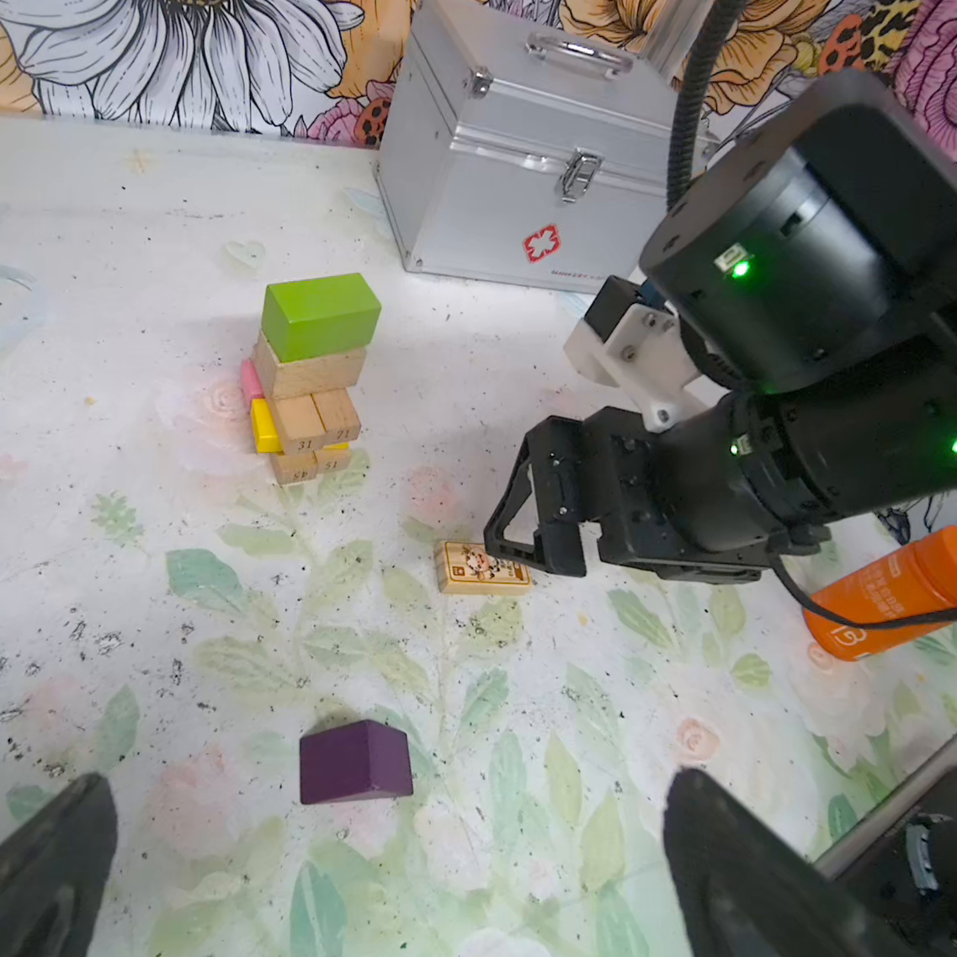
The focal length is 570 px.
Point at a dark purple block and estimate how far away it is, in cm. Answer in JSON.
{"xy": [355, 757], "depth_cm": 27.1}
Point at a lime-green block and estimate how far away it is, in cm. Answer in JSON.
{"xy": [321, 316], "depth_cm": 31.2}
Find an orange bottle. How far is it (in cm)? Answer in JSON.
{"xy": [944, 571], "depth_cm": 36.1}
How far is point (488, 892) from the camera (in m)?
0.28
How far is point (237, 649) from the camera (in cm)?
30.6
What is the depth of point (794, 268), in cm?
15.7
